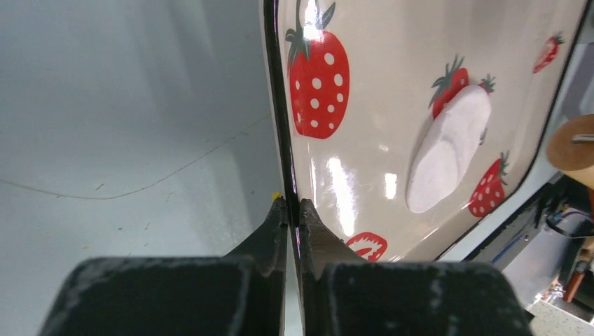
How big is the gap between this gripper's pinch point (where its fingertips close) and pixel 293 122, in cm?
4.5

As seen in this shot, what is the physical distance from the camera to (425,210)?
0.279 metres

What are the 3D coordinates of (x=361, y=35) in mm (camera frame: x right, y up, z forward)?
(34, 73, 165)

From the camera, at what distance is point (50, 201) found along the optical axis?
0.116 meters

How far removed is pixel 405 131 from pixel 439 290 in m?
0.201

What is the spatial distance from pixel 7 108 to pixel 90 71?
2.8 centimetres

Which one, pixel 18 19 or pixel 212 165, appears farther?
pixel 212 165

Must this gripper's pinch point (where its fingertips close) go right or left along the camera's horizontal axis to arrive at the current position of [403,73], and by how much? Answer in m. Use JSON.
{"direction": "right", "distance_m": 0.070}

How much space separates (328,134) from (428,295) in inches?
5.90

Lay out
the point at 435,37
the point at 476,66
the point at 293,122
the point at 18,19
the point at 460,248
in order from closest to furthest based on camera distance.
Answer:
the point at 18,19, the point at 293,122, the point at 435,37, the point at 476,66, the point at 460,248

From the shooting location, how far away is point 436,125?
0.236 m

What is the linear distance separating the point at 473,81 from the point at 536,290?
0.847m

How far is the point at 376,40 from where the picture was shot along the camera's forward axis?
0.172m

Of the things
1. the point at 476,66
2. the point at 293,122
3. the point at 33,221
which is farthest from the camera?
the point at 476,66

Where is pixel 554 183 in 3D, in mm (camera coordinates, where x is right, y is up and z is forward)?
(426, -26, 498)

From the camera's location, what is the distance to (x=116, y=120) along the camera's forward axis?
0.389 ft

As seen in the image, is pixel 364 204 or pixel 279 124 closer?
pixel 279 124

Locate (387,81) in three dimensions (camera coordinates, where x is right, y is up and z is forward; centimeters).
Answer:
(5.6, 5.5, 19.0)

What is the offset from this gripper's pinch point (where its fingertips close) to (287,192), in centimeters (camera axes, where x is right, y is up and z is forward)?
(-0.4, 0.8, -0.7)

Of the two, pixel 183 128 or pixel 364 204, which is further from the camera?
pixel 364 204

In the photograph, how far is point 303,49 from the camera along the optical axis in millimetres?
147

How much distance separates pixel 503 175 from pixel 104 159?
0.406 meters

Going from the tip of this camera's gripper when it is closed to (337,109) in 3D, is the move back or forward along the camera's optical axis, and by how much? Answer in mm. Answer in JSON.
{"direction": "forward", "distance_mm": 25}

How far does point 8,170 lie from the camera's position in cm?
10.6

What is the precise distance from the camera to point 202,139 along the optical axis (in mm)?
141

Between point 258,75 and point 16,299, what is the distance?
139mm

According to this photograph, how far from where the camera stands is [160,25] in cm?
11.5
